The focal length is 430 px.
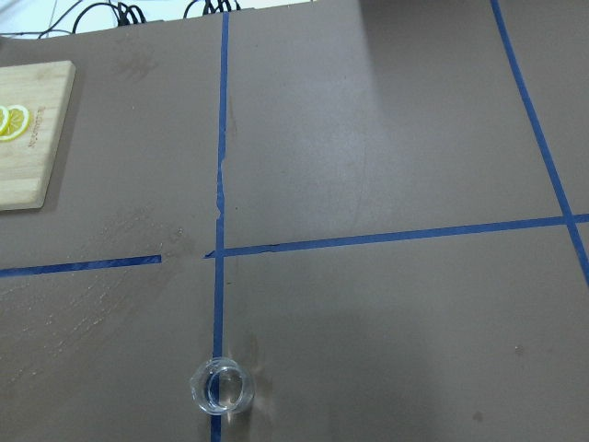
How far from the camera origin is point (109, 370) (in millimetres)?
460

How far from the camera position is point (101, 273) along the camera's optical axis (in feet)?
1.667

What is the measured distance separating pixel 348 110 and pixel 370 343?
30.1 cm

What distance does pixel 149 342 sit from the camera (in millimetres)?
469

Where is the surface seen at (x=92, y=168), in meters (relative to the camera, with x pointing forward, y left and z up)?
(0.572, 0.273, 0.069)

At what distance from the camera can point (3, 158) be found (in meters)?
0.572

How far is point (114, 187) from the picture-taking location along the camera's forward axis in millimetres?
556

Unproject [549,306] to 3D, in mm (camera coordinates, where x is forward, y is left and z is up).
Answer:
(442, -265, -90)

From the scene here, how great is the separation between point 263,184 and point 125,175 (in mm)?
187

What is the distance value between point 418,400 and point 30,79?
2.207 feet

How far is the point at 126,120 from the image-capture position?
600mm

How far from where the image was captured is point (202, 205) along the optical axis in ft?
1.746

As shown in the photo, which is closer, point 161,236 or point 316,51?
point 161,236

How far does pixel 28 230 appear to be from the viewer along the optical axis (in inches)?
21.36

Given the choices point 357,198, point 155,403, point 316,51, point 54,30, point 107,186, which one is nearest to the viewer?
point 155,403

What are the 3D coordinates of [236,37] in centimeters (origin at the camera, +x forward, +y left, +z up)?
(64.4, 9.0, 27.6)

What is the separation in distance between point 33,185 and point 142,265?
0.190 m

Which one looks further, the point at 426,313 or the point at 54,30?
the point at 54,30

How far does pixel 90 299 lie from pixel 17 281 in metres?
0.101

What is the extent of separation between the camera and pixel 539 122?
533 millimetres

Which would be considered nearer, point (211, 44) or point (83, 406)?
point (83, 406)

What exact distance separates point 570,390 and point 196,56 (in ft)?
2.050

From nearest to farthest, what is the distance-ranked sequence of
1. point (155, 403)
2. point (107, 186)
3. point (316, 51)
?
point (155, 403) < point (107, 186) < point (316, 51)
